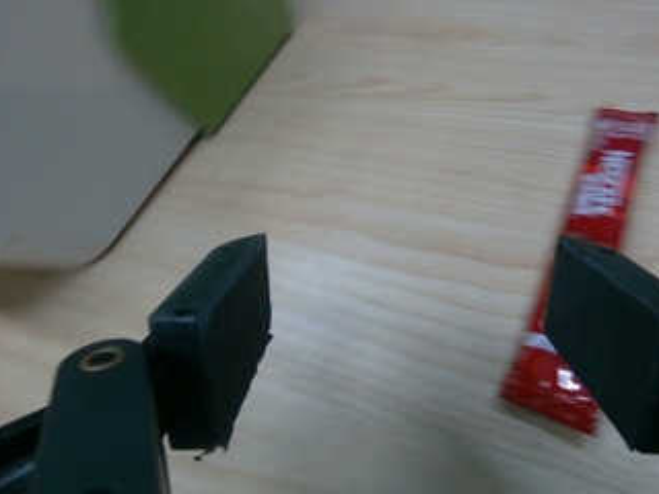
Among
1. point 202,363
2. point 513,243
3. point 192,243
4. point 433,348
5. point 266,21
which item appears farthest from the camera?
point 266,21

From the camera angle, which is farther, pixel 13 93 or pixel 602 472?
pixel 13 93

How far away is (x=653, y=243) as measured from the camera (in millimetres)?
157

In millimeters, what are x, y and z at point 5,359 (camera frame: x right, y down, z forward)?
(-118, 41, 173)

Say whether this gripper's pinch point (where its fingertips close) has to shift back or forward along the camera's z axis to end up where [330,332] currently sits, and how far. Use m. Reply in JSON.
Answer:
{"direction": "forward", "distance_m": 0.045}

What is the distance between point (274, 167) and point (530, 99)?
0.134 m

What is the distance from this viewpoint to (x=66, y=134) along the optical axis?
0.553 feet

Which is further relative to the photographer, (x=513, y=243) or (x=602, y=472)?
(x=513, y=243)

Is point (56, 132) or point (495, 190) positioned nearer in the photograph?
point (56, 132)

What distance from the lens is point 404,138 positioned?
217mm

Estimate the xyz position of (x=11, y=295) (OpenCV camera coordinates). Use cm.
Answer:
(-13.0, 2.0, 19.3)

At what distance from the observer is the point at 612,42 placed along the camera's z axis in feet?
0.798

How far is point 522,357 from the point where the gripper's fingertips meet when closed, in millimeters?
52

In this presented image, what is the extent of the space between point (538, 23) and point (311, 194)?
0.192 metres

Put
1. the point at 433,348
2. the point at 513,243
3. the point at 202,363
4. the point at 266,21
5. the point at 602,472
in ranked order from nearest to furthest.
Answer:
the point at 202,363
the point at 602,472
the point at 433,348
the point at 513,243
the point at 266,21

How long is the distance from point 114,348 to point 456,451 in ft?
0.323

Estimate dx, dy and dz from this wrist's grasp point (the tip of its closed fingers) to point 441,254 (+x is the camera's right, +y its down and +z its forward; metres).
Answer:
(0.026, -0.004, 0.059)

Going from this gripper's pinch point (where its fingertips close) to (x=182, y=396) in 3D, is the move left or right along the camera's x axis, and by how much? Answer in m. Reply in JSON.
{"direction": "left", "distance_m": 0.040}

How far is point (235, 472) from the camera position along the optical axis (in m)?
0.133

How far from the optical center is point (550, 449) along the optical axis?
0.121 metres

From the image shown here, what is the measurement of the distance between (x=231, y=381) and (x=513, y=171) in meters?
0.160

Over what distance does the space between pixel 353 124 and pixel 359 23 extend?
11.3 centimetres

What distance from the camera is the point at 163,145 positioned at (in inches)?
8.42

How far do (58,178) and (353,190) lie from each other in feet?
0.369

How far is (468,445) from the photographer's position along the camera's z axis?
12.6cm

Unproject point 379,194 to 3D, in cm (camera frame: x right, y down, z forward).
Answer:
(2.2, -2.3, 19.5)

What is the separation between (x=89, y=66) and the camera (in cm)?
17.0
